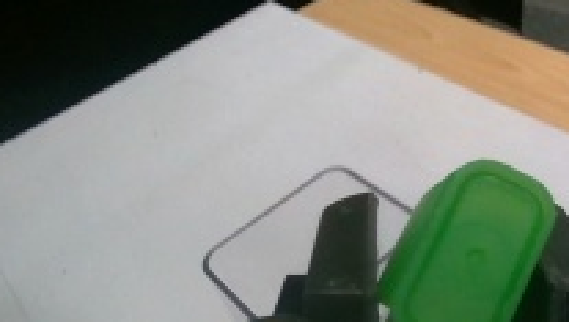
3D distance between point (537, 122) and point (26, 287): 0.323 m
point (226, 53) depth (from camera): 0.526 m
point (136, 15) range from camera: 0.895 m
farthest of point (26, 287) and point (460, 64): Point (460, 64)
point (564, 116) camera depth: 0.386 m
point (537, 122) depth: 0.362 m
